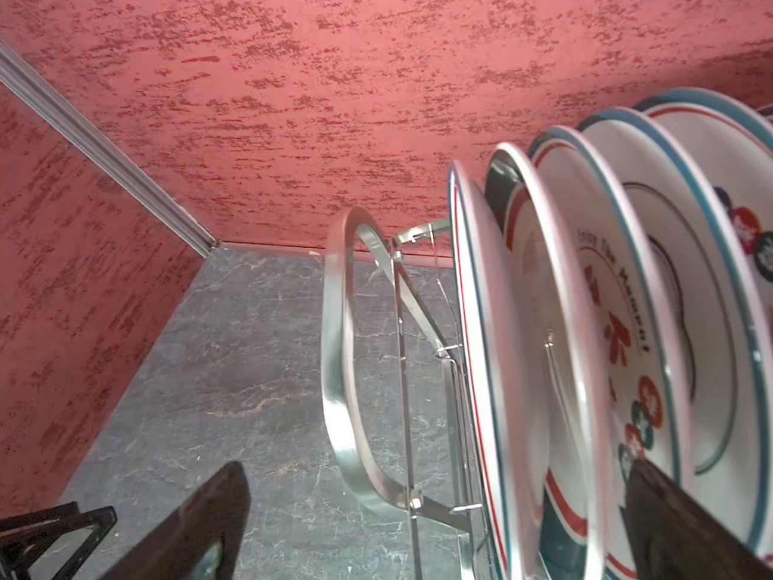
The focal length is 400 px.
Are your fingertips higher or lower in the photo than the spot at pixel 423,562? higher
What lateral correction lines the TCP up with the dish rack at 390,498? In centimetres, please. 2.0 centimeters left
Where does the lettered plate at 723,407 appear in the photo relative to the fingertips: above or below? above
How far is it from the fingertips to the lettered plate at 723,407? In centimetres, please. 10.4 centimeters
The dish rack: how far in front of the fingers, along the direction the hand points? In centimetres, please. 6.4 centimeters
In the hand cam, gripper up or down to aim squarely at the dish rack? down
